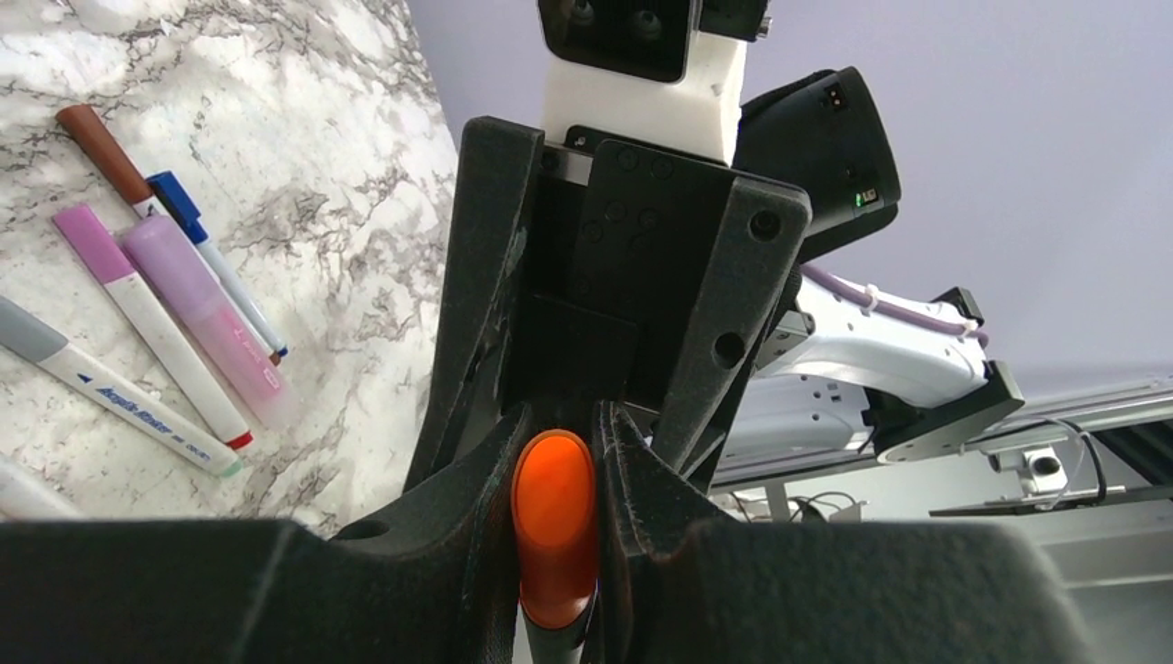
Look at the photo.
true length of the lilac highlighter = 0.13 m
greater camera distance (the lilac highlighter, the orange cap at (x=555, y=526)) = the lilac highlighter
the lilac highlighter_width = 0.02 m
